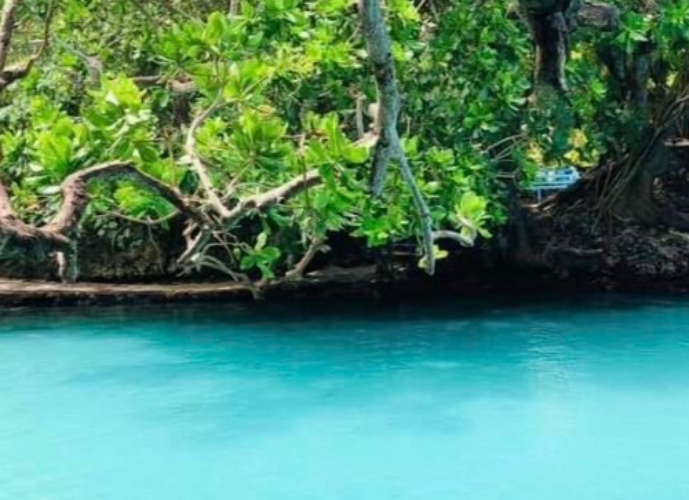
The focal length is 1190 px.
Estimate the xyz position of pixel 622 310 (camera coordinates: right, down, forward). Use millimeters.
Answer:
(3902, 847, 16439)

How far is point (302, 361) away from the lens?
43.7ft

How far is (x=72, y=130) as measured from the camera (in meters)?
4.48

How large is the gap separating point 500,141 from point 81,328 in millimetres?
6085

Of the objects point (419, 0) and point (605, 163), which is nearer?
point (419, 0)

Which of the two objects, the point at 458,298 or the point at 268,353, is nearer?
the point at 268,353

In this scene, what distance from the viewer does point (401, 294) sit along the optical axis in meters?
18.4

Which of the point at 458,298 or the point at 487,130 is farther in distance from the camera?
the point at 458,298

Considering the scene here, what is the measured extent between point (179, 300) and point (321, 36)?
1231cm

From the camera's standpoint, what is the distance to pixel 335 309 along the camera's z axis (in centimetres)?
1735

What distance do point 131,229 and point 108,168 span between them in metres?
14.1

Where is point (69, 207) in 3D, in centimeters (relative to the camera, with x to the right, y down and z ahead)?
(-97, -15, 429)

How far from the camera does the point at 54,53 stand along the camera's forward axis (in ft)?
35.7

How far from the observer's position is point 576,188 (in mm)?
18734

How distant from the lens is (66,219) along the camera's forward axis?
429 centimetres

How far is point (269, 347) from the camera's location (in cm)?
1426

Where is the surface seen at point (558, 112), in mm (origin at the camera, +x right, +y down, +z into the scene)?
(2408, -1545, 13317)

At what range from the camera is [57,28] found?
31.9ft

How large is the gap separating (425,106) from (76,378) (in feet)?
15.1

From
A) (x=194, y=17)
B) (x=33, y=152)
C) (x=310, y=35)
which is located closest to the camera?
(x=33, y=152)

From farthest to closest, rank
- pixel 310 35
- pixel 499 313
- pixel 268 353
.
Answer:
pixel 499 313
pixel 268 353
pixel 310 35

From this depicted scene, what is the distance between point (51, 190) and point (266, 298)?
13.0 metres

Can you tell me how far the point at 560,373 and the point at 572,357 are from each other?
3.09 ft
